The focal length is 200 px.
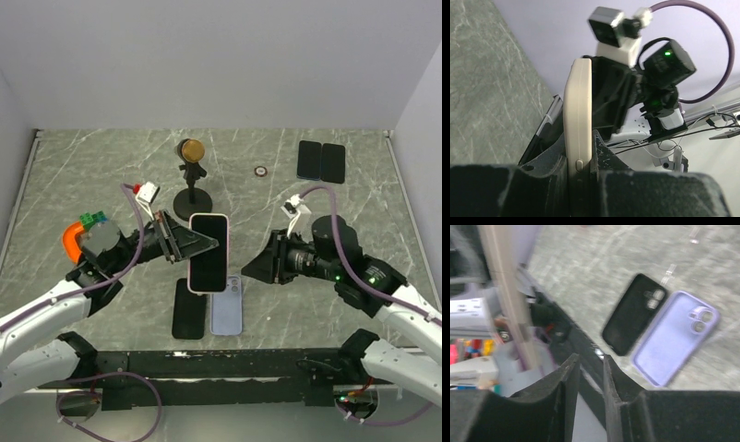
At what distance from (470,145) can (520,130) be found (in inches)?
6.03

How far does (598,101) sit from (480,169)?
0.198 meters

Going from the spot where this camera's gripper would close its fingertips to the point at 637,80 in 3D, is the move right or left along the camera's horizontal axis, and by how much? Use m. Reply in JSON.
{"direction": "right", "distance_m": 0.059}

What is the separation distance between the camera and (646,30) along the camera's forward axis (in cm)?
65.6

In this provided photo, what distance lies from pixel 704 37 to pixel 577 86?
75.1 centimetres

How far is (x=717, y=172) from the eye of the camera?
1143mm

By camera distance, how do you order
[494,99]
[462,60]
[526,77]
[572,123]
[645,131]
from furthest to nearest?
[526,77]
[645,131]
[494,99]
[462,60]
[572,123]

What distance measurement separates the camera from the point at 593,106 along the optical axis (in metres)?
0.232

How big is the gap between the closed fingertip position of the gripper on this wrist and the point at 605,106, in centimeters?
9.8

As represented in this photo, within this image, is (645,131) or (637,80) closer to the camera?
(637,80)

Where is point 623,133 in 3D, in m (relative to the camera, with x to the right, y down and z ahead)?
(0.079, 0.068, 0.541)

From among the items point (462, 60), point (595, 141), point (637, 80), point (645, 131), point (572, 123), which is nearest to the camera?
point (572, 123)

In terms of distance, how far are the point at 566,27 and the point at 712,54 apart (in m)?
0.536

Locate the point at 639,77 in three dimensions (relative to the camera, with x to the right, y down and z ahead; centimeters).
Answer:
(5.4, -3.7, 23.7)

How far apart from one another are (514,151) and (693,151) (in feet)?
3.104

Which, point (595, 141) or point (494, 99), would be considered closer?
point (595, 141)

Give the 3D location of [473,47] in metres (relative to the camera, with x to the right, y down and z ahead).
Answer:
(-0.287, -0.145, 0.453)

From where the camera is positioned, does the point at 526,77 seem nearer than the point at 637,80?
No

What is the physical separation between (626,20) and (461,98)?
34.3 cm

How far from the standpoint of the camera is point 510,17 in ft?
2.121

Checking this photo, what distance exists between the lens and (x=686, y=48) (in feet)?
2.301

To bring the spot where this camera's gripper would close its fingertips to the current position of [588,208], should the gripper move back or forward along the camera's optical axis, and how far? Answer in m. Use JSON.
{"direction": "back", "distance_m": 0.060}

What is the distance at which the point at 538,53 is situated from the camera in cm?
70.6

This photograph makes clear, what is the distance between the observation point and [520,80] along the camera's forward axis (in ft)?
1.926

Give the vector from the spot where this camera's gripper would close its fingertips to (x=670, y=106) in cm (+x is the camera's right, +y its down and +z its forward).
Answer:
(14.1, -2.1, 19.6)

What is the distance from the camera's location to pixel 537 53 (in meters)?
0.708

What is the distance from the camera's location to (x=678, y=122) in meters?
0.476
